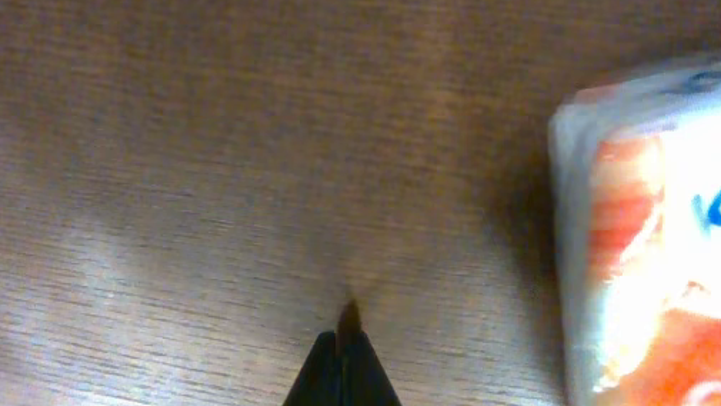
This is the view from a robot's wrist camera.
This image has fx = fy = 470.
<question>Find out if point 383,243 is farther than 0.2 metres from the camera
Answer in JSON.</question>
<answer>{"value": false}</answer>
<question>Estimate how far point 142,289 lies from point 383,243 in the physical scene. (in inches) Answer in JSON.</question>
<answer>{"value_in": 2.3}</answer>
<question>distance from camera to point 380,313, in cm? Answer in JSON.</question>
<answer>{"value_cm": 9.6}</answer>
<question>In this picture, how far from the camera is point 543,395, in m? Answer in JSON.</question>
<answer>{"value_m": 0.095}</answer>
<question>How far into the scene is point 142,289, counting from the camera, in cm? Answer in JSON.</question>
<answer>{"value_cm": 10.5}</answer>
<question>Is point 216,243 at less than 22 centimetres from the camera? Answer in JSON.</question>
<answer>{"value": true}</answer>
